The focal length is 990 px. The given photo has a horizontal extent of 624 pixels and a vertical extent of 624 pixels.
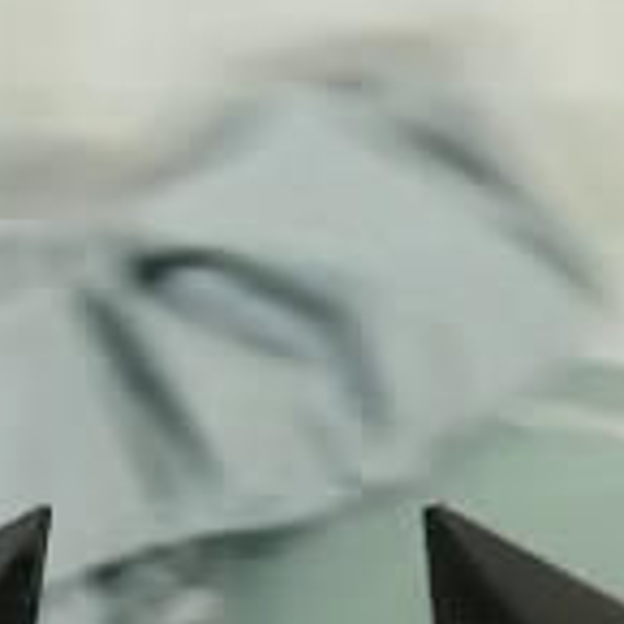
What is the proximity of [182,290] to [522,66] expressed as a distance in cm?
14.1

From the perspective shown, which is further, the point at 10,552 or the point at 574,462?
the point at 574,462

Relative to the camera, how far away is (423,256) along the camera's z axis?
0.329m

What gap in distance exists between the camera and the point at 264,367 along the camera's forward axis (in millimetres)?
356

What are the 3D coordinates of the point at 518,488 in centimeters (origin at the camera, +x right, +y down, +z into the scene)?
(6.7, 5.8, 32.7)

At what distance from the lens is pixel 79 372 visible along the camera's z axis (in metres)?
0.386

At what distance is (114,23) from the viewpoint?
1.191ft

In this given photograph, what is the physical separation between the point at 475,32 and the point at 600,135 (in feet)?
0.164

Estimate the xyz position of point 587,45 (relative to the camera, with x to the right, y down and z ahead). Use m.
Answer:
(0.081, -0.079, 0.302)

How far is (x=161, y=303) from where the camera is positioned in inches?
14.51

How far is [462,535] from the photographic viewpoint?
179mm

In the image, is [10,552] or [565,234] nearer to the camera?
[10,552]

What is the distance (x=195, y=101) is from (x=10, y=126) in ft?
0.277

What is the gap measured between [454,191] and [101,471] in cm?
17.8

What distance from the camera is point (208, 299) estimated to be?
1.183 ft

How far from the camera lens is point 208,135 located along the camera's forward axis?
35.4 cm

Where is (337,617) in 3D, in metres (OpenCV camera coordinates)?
(0.009, 0.111, 0.358)

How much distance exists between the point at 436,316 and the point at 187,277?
9.4 centimetres

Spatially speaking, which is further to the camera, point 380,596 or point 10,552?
point 380,596

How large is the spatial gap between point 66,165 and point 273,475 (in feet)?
0.471

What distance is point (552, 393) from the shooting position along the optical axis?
1.045ft
